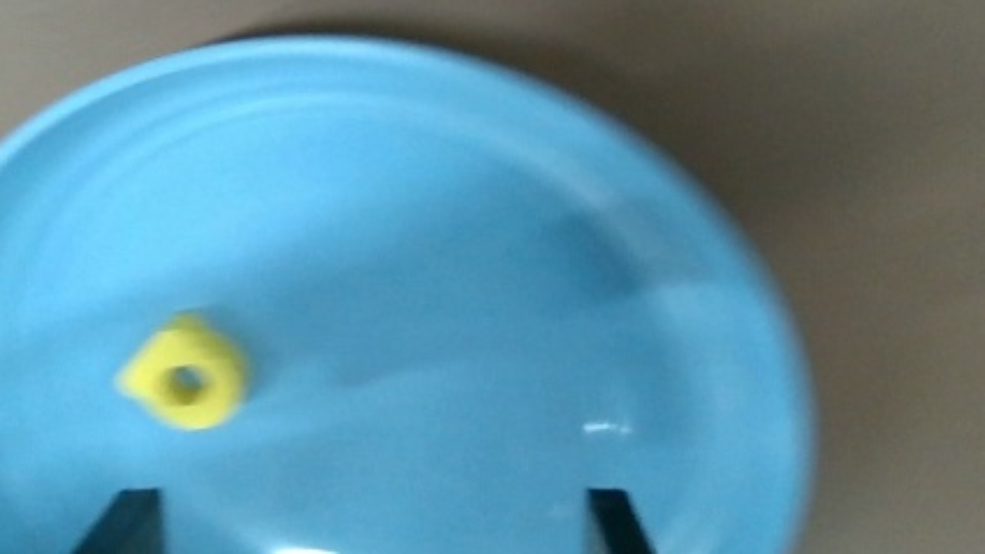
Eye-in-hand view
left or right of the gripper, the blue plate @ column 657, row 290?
Right

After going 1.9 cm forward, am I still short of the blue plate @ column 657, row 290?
Yes

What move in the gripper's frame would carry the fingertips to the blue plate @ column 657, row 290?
5.8 cm to the right, then 3.7 cm up, then 2.9 cm forward

